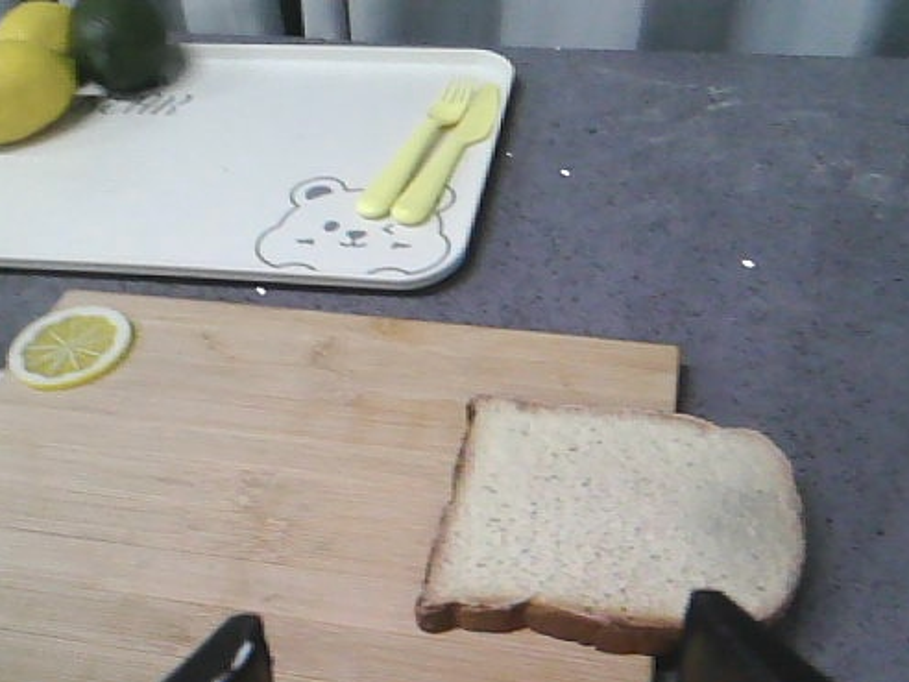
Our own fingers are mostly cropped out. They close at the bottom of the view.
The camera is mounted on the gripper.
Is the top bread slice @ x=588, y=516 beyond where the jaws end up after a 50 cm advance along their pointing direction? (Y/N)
N
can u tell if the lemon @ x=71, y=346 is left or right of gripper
left
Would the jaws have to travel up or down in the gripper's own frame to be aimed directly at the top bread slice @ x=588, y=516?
down
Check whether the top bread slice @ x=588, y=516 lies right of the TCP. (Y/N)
Y
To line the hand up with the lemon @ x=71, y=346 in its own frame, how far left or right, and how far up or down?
20.1 cm to the left; 5.3 cm down
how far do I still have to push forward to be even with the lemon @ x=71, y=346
roughly 33.9 cm
